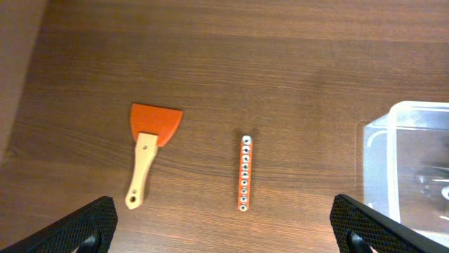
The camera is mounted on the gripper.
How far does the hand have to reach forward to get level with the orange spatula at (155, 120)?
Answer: 30.4 centimeters along the approach axis.
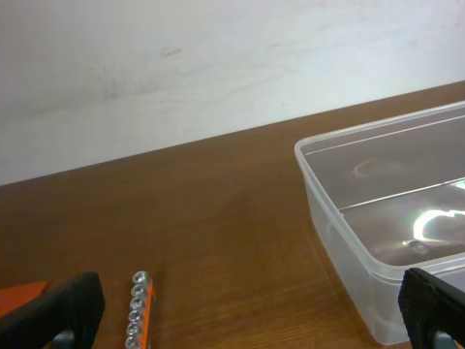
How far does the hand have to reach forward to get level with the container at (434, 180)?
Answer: 26.2 centimeters along the approach axis.
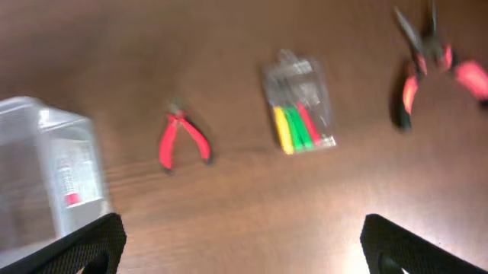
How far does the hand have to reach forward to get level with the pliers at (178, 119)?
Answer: 24.8 centimeters along the approach axis.
